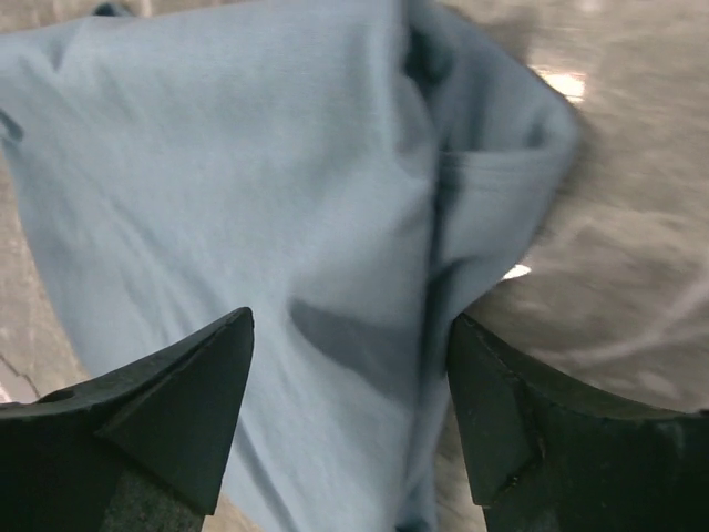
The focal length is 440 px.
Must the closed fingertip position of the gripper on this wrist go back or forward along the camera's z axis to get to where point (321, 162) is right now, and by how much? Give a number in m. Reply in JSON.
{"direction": "back", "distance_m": 0.026}

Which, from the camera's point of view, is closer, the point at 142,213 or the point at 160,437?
the point at 160,437

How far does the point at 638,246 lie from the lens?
0.367 feet

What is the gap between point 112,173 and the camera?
0.672 feet

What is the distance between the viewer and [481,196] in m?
0.11

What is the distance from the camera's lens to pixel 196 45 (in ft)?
0.41

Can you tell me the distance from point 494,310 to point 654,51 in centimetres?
8.0

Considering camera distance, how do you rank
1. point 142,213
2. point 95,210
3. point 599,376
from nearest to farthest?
point 599,376, point 142,213, point 95,210

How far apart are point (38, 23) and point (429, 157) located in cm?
29.5

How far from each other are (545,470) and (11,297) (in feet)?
1.90

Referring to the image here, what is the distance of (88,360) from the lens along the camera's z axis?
27.7cm

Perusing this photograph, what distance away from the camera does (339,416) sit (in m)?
0.15

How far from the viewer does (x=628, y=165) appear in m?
0.11

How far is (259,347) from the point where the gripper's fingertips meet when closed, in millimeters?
44

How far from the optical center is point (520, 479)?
7.5cm

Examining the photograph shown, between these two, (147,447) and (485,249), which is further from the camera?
(485,249)

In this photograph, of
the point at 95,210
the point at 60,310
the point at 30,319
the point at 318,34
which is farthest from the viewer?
the point at 30,319

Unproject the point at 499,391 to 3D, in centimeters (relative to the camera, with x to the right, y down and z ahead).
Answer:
(2.7, 2.5, 8.6)

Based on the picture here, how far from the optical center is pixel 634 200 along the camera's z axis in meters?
0.11

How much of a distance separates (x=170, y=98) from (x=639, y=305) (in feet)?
0.51

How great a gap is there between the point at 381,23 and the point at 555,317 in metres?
0.09

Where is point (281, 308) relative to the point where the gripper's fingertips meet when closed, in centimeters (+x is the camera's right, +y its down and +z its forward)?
(-2.3, -0.3, 0.4)

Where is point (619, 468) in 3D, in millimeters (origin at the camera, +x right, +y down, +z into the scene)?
(30, 24, 51)

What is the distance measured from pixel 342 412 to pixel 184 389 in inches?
2.64

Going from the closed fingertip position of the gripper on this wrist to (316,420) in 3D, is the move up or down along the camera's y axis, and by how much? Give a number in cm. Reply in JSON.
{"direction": "down", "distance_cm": 3.8}

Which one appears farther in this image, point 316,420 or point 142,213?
point 142,213

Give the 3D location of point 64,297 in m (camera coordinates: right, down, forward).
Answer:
(-0.187, 0.021, 0.270)
